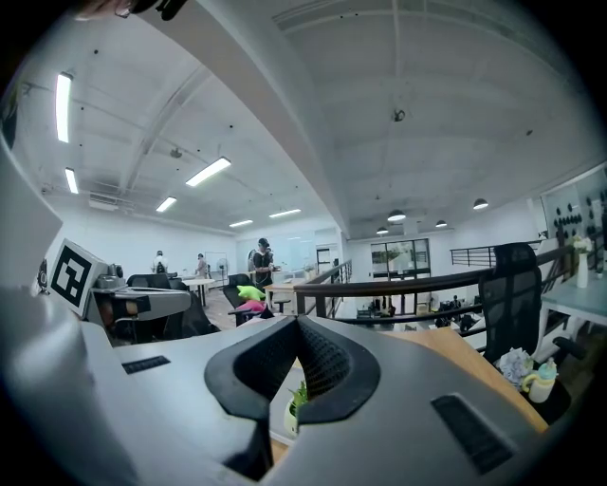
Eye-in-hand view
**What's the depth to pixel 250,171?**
12.0 feet.

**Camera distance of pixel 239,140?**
8.2 feet.

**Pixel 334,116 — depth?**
6.6 feet.

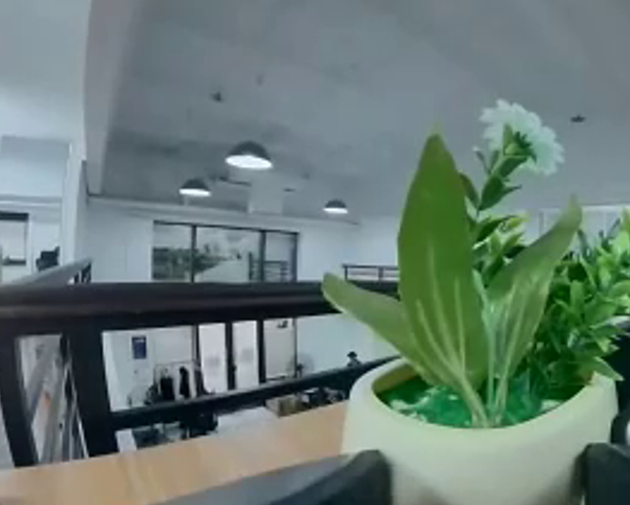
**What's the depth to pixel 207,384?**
26.7 feet.

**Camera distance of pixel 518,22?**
9.6 feet.

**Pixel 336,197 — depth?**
24.9 feet.

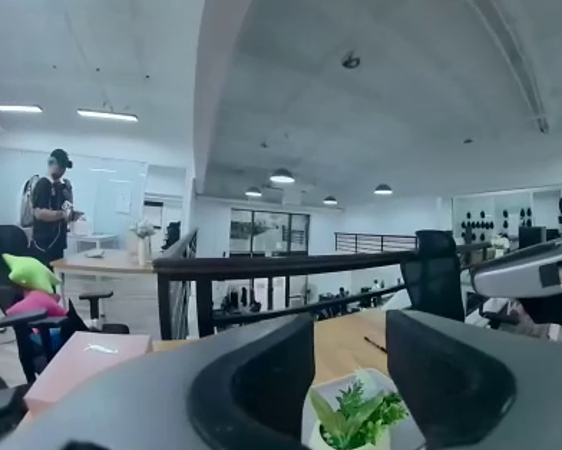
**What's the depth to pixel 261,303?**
28.2 feet.

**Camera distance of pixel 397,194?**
19.5 feet.

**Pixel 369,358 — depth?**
1.9 feet.

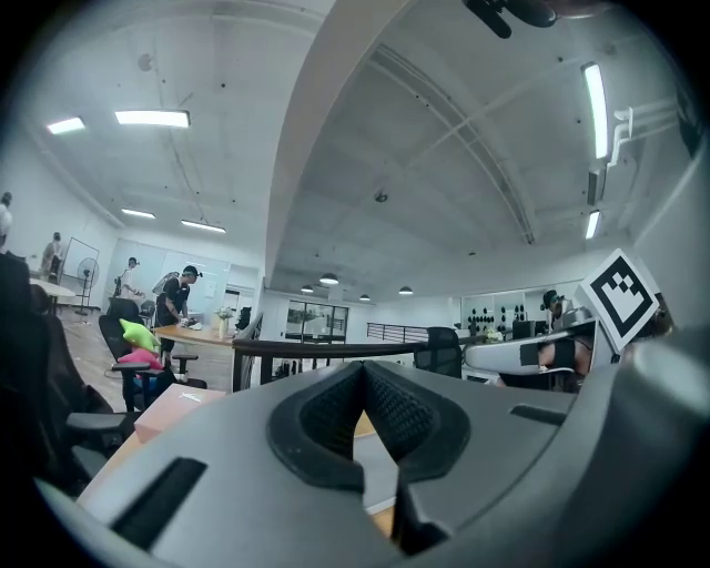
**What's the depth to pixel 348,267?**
23.3 feet.

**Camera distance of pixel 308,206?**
12.0 feet.

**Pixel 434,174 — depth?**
8.1 feet.

